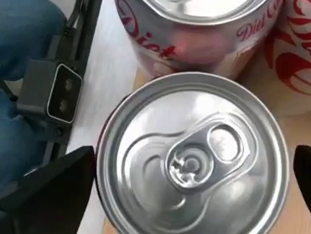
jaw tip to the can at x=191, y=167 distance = 0.02 m.
